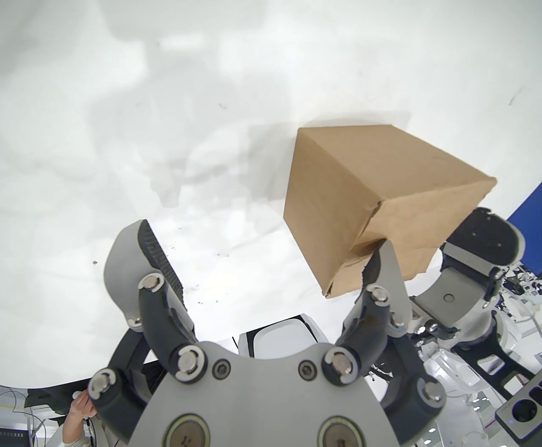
depth margin the surface at (94, 325) over the surface at (471, 173) (centimetres): 10.7
distance camera to the surface at (295, 117) (centimetres): 12.6
the surface at (174, 15) depth (from camera) (centimetres): 7.9
